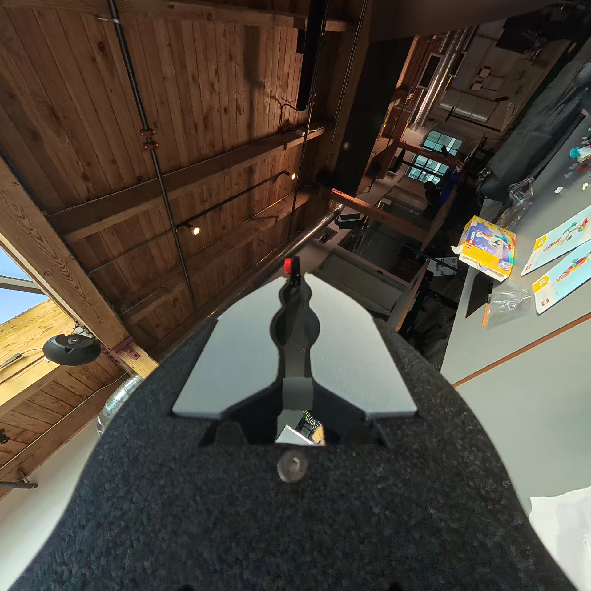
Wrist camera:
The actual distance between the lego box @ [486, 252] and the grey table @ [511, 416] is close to 1.7 feet.
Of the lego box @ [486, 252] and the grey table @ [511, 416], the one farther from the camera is the lego box.
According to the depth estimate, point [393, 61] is 11.9 feet from the camera.
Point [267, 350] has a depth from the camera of 0.3 feet.
